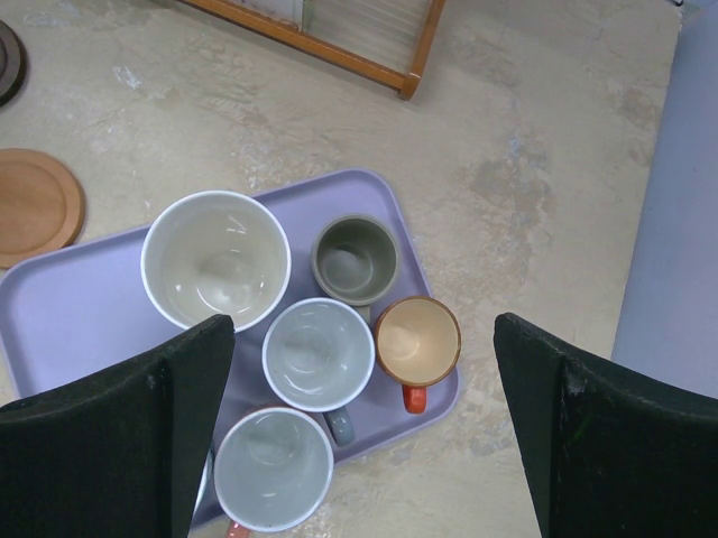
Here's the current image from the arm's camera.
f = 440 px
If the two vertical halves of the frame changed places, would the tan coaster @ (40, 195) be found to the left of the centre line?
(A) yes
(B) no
B
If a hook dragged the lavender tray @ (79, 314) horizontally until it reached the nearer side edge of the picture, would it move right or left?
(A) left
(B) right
A
